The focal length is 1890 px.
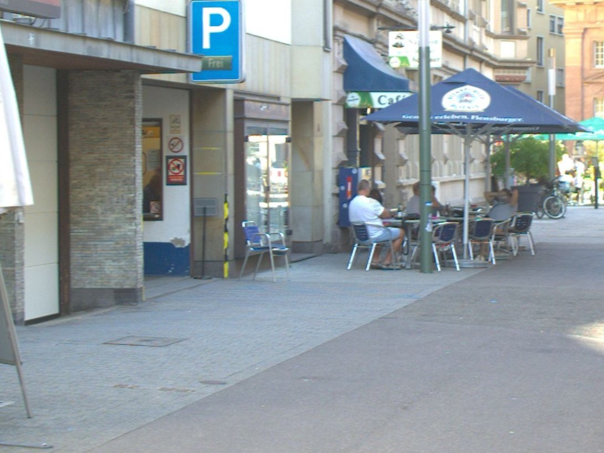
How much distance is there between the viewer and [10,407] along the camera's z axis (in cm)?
1191

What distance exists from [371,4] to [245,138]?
9197 millimetres

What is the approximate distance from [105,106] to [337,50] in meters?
9.57

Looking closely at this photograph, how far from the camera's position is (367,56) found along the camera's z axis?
33361mm

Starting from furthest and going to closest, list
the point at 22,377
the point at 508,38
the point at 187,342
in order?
the point at 508,38 → the point at 187,342 → the point at 22,377

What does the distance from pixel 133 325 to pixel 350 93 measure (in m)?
14.8

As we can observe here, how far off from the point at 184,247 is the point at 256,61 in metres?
3.50

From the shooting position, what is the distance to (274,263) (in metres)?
27.5

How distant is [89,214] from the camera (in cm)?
2087

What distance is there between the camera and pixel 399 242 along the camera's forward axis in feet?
92.3

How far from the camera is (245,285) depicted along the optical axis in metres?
24.3

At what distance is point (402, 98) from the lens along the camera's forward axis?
109 ft

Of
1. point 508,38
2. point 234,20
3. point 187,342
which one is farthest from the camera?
point 508,38

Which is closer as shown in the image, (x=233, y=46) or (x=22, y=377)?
(x=22, y=377)

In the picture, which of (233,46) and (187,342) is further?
(233,46)

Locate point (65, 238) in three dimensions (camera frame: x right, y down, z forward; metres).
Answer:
(-2.58, 0.14, 20.62)

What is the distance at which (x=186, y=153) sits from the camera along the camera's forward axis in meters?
25.6

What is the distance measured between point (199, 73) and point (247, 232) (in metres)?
5.14

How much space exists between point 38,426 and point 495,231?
1947 centimetres

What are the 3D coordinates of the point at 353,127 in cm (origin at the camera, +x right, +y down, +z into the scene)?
(89, -169, 3273)

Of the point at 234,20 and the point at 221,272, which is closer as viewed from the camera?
the point at 234,20

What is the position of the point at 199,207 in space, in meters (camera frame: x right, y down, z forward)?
(-1.39, -0.25, 25.62)

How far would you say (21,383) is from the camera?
1316 centimetres
